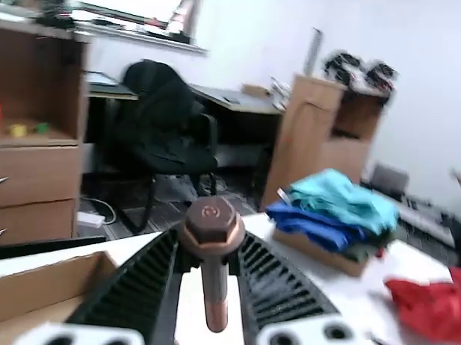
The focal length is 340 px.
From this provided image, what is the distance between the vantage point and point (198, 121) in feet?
5.492

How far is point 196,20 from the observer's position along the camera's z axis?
190.6 centimetres

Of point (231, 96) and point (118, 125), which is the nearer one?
point (118, 125)

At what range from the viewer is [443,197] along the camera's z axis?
206.2cm

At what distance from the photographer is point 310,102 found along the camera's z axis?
160.0 cm

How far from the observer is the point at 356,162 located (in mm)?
2029

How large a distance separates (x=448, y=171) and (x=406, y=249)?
169.8cm

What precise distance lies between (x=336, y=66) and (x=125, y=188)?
4.396 ft

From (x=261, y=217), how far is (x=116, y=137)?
1129mm

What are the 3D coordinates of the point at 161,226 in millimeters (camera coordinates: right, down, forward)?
(-327, 251, 1590)

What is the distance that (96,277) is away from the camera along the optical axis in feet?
1.184

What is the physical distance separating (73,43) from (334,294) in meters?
0.913

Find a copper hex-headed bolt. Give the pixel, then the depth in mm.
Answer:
[210, 243], 112 mm

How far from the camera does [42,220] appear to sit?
1017 mm

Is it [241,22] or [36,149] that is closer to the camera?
[36,149]

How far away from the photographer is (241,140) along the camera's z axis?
212.9cm

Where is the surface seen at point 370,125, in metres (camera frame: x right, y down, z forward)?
(0.837, -0.280, 2.057)

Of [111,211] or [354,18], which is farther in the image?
[354,18]
